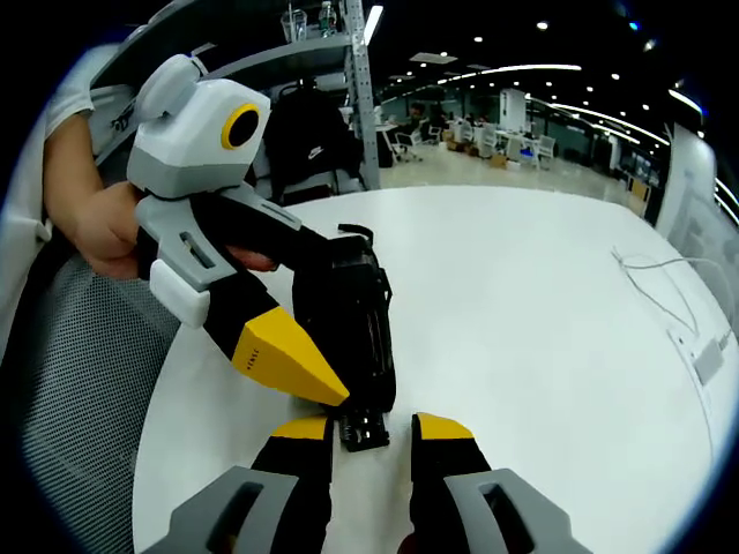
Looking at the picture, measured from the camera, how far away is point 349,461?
0.116m

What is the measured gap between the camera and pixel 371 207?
40.2 centimetres

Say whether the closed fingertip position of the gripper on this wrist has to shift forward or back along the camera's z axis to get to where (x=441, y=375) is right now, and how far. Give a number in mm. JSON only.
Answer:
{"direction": "forward", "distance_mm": 27}

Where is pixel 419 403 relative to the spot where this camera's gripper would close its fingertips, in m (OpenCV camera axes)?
(0.025, 0.008, 0.015)

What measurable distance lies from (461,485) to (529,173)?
431.6cm

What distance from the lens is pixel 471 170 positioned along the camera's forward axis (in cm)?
307.1

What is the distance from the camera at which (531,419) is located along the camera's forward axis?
11.6cm

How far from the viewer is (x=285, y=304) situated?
24.2cm

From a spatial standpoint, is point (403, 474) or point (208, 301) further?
point (403, 474)

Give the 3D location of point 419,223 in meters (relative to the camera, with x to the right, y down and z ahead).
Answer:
(0.064, -0.096, 0.322)

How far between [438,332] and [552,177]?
443.2 cm

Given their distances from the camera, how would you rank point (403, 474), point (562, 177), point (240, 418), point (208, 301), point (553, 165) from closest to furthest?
point (208, 301) → point (403, 474) → point (240, 418) → point (562, 177) → point (553, 165)

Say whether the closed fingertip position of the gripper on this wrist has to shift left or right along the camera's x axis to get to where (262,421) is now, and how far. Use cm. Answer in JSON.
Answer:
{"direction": "left", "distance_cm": 8.1}

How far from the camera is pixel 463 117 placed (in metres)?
4.019

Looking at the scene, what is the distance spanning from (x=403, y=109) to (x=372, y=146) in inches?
187.70

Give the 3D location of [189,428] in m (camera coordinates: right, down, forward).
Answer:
(-0.146, 0.108, 0.131)

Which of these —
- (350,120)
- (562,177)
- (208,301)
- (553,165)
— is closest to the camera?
(208,301)

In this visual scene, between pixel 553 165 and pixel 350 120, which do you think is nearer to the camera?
pixel 350 120

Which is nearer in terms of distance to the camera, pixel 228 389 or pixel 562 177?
pixel 228 389

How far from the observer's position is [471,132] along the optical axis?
3.666 meters

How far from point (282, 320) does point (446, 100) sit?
5.924 meters

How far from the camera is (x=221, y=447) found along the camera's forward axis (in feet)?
0.401

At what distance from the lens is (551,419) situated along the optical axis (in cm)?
11.2

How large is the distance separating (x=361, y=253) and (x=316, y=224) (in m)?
0.276

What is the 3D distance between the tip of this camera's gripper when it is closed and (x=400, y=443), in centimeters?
3.0

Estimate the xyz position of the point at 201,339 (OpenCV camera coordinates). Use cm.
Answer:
(-18.0, 4.9, 20.7)

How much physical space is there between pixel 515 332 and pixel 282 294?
0.230 m
